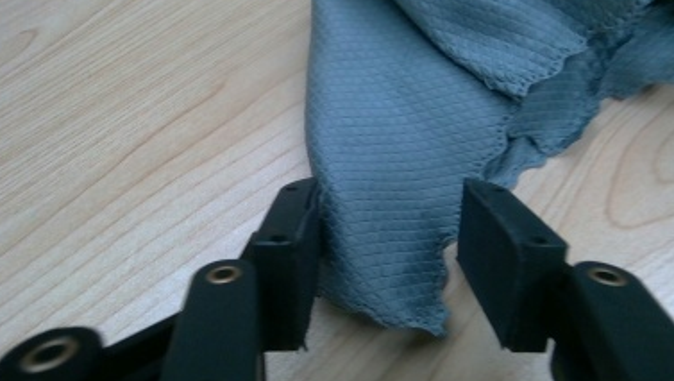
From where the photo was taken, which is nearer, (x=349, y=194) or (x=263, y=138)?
(x=349, y=194)

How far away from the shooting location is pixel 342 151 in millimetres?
99

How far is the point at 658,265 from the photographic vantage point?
10.1 centimetres

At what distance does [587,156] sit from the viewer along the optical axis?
4.65 inches

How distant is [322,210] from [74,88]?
135mm

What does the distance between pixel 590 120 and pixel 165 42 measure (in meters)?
0.168

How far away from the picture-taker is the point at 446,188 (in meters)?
0.099

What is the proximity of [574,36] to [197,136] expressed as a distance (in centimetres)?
12.9

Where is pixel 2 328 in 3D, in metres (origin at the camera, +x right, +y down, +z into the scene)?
(-0.101, 0.042, 0.121)

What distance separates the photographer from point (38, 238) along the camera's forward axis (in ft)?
0.437

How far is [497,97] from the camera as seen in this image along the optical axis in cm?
10.6

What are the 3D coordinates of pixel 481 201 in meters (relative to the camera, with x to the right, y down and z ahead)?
(0.031, 0.002, 0.081)

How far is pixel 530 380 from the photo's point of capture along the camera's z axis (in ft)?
0.309

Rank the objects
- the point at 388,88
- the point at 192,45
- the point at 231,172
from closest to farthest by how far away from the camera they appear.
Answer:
the point at 388,88 → the point at 231,172 → the point at 192,45

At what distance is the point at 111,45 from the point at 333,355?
6.32 inches

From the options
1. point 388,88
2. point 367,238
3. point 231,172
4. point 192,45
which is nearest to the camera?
point 367,238

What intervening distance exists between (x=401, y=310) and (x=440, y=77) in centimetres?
6.6

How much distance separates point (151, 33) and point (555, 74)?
0.532 feet

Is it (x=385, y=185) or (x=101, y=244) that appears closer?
(x=385, y=185)

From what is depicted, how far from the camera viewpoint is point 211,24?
0.558 ft

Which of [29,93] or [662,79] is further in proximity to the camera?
[29,93]

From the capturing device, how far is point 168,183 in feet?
0.445

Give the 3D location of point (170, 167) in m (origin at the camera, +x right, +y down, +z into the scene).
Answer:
(-0.058, -0.008, 0.139)
